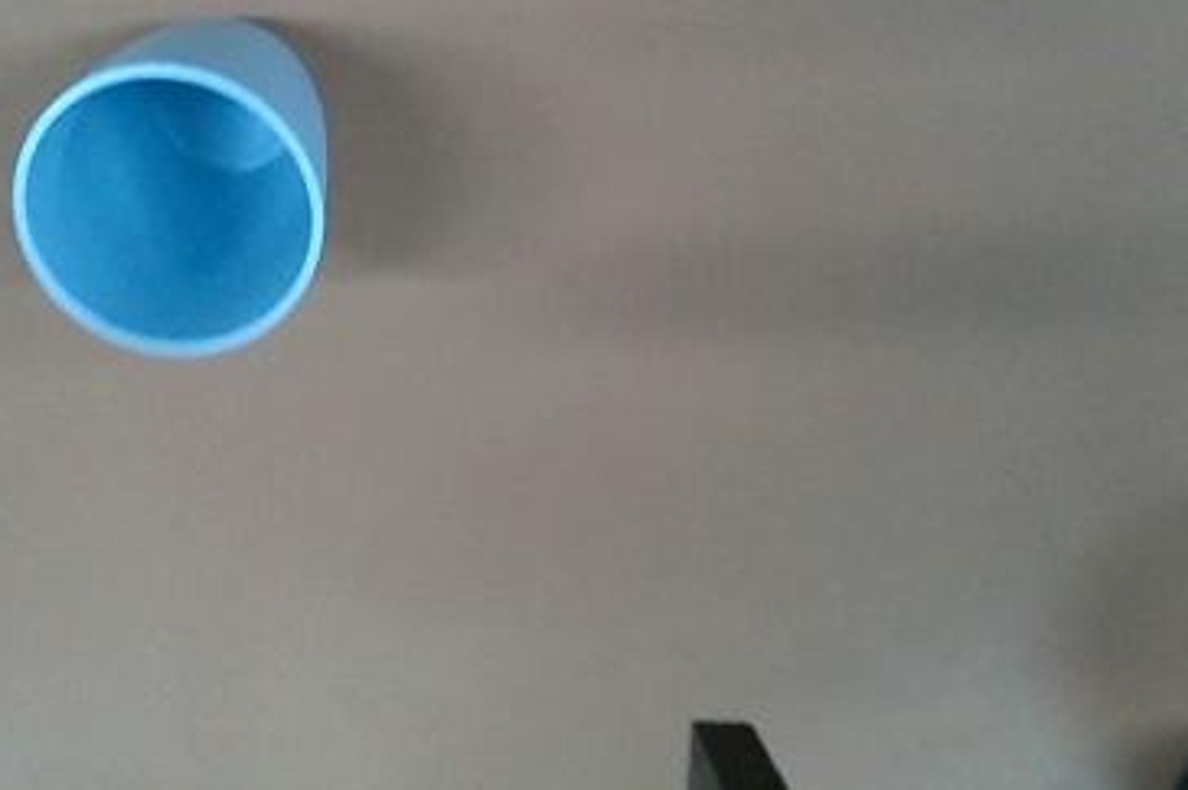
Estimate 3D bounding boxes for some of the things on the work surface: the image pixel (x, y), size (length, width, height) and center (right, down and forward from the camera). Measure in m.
1. blue plastic cup: [171, 200]; [0.080, 0.076, 0.098]; [-0.114, -0.071, 0.350] m

